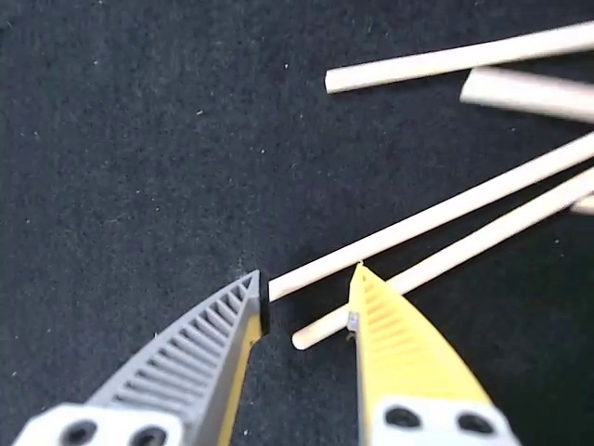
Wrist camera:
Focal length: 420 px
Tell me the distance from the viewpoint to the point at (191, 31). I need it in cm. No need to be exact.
About 14 centimeters.

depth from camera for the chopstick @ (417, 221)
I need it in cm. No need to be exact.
About 13 centimeters.

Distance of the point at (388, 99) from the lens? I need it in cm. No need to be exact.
About 13 centimeters.

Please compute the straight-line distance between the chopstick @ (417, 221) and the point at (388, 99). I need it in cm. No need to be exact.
About 4 centimeters.

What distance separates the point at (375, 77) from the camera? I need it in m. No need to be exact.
About 0.13 meters.

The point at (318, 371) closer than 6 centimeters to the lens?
Nope.

